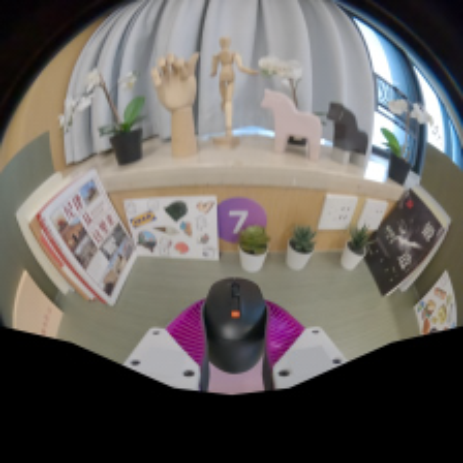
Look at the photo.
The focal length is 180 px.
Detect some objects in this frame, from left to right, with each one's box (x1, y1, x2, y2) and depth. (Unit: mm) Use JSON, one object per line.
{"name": "potted white orchid", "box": [58, 68, 145, 165], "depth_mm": 313}
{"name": "white sticker sheet", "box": [124, 196, 219, 260], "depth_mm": 379}
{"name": "purple round sticker", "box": [217, 198, 267, 244], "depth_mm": 371}
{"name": "small potted succulent", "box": [238, 225, 271, 273], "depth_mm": 356}
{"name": "pink horse figurine", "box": [260, 89, 322, 161], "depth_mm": 322}
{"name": "small potted succulent", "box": [285, 225, 316, 271], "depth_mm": 356}
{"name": "white wall socket", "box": [318, 194, 358, 229], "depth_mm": 347}
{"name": "black horse figurine", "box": [327, 103, 368, 155], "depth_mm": 314}
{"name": "small potted succulent", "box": [341, 225, 370, 271], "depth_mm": 359}
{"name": "white wall socket", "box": [358, 198, 389, 229], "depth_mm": 345}

